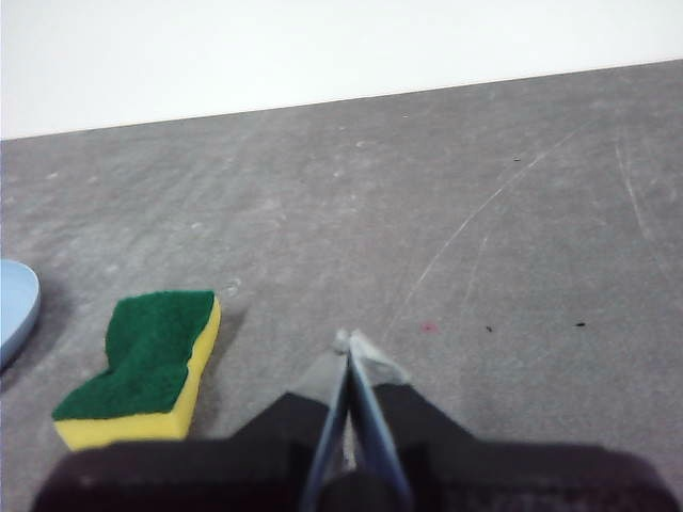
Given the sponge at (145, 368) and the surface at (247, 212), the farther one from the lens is the surface at (247, 212).
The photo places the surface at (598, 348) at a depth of 273 mm.
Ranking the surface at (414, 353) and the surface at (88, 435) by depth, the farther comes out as the surface at (414, 353).
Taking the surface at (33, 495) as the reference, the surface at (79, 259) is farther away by 204 mm.
